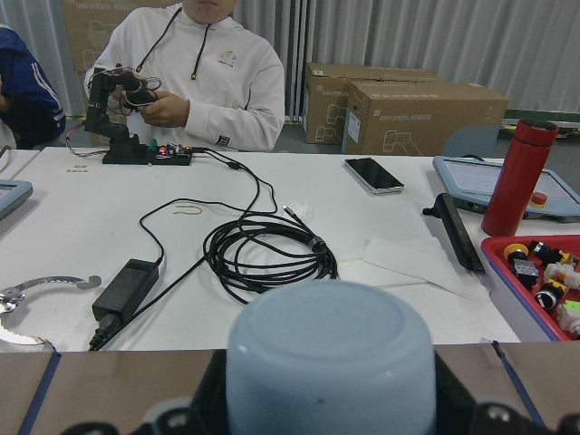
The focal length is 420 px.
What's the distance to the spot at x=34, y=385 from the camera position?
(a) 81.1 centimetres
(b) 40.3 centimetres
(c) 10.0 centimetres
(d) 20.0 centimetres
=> b
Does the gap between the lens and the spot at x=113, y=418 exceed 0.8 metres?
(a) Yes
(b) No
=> b
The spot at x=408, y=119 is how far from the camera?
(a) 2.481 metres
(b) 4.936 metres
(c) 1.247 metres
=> a
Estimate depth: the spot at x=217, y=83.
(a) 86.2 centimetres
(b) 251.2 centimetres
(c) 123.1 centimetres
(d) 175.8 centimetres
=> c
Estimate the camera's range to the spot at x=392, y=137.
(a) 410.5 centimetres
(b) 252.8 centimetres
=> b
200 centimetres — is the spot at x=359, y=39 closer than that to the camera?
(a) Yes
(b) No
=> b
